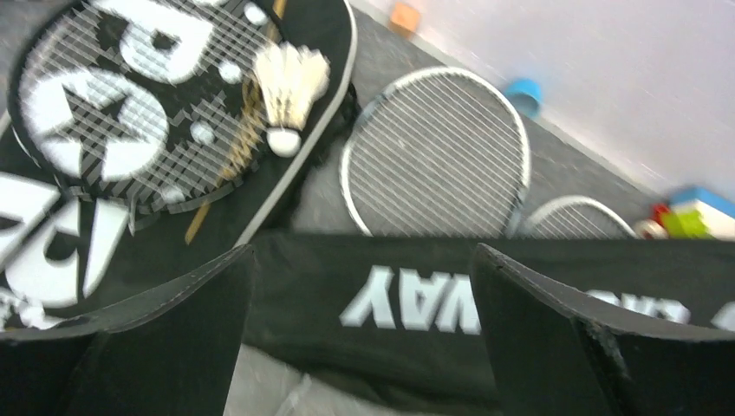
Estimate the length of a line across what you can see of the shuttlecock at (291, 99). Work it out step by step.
True size: about 8.9 cm
Opposite edges: (291, 44), (291, 156)
Size in the image = 156 - 44 = 112 px
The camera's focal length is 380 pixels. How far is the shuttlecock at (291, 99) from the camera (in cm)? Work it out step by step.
Distance = focal length * true size / size in the image = 380 * 8.9 / 112 = 30.2 cm
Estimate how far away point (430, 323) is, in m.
0.326
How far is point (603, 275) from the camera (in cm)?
38.6
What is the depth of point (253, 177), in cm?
32.2
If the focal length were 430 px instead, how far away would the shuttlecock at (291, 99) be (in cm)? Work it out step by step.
Distance = focal length * true size / size in the image = 430 * 8.9 / 112 = 34.2 cm
